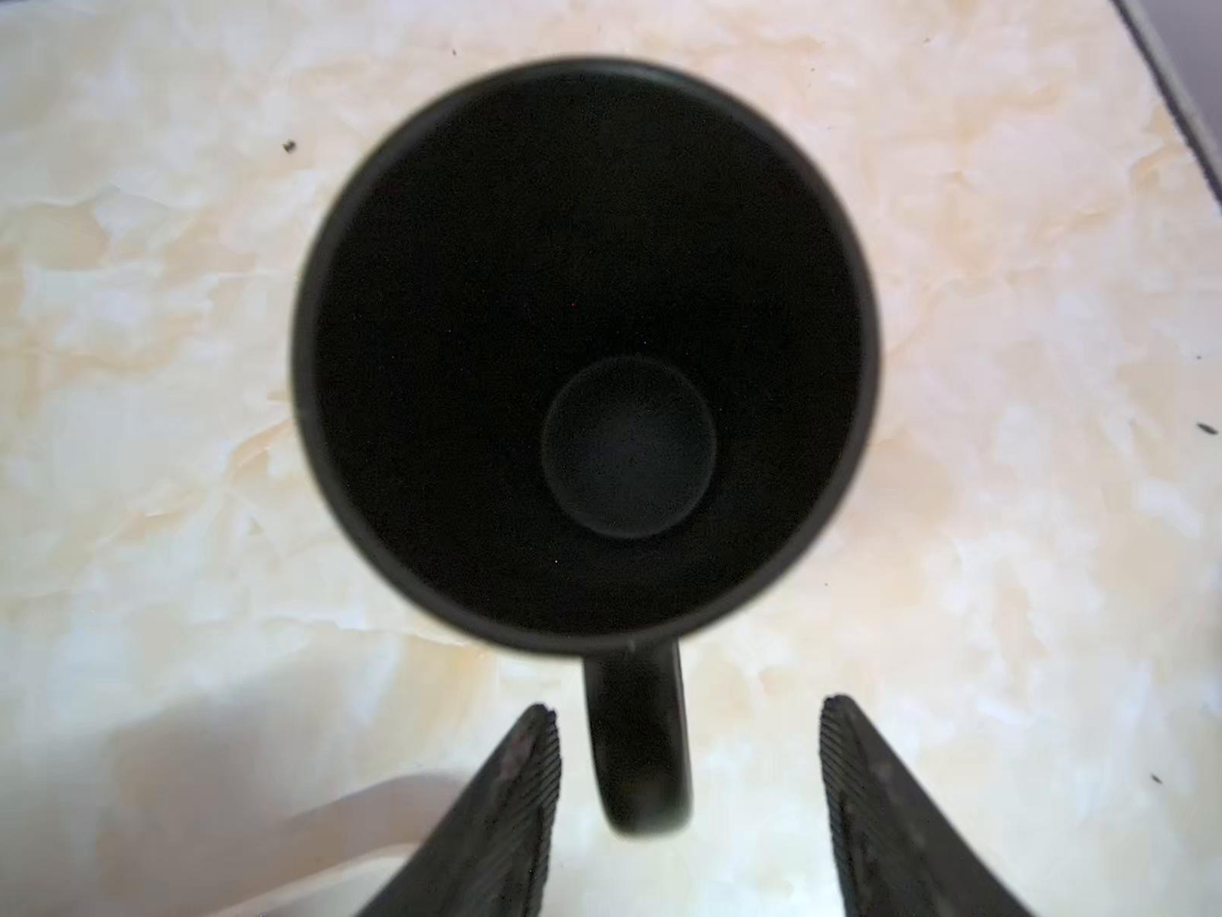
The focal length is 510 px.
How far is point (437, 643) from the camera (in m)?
0.162
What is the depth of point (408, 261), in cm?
9.0
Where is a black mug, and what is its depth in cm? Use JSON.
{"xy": [598, 500], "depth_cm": 16.8}
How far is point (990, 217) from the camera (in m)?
0.202
